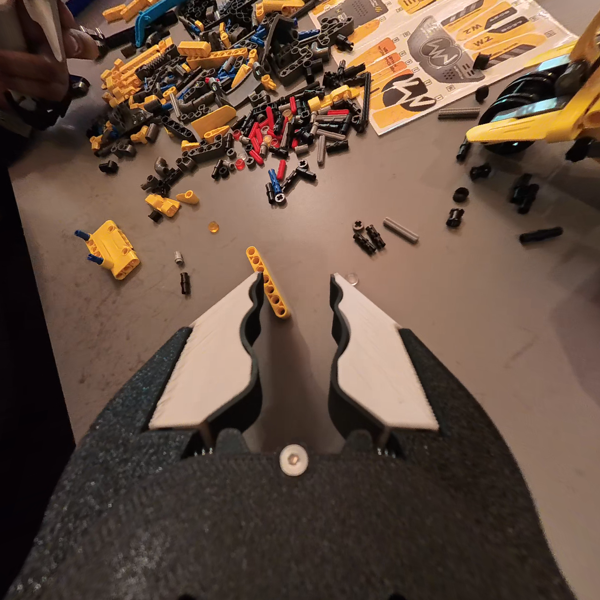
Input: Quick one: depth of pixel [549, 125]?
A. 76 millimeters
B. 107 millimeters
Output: B.
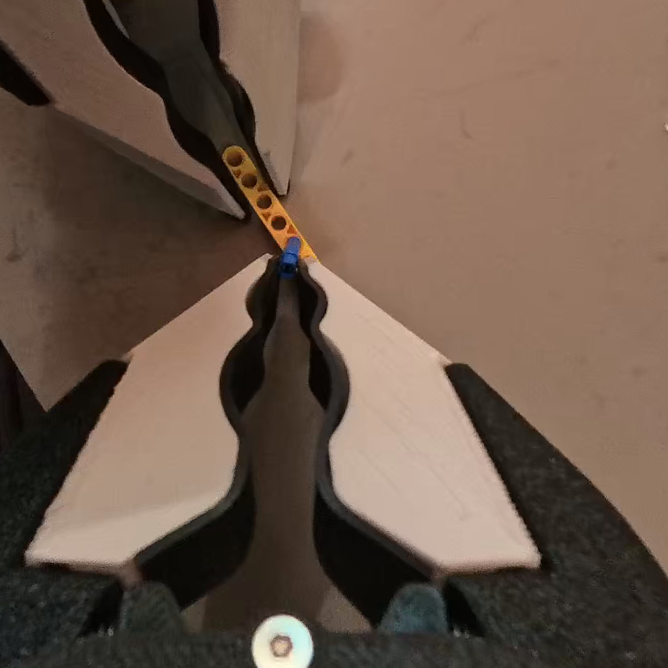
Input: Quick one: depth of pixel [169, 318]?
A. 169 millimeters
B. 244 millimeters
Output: A.
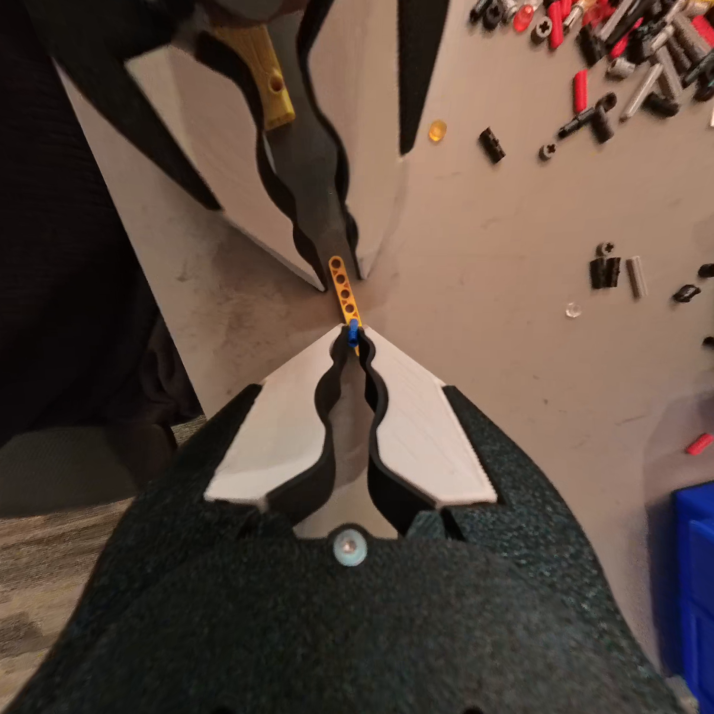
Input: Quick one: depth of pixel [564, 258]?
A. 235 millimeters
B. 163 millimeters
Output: B.
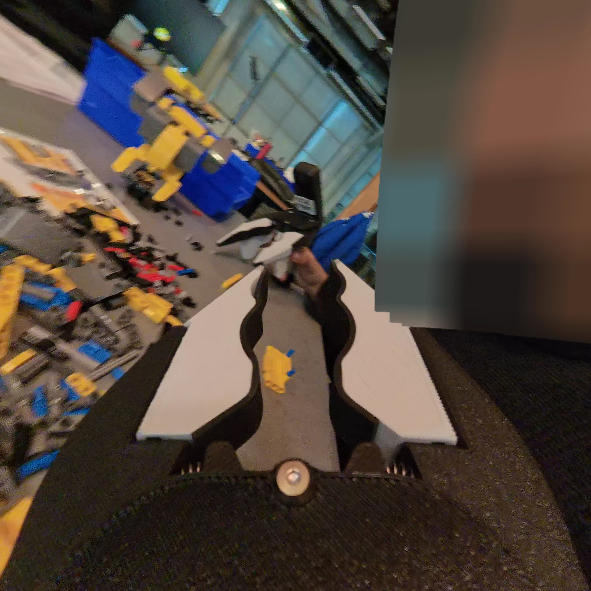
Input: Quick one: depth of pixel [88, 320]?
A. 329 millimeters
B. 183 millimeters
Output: B.
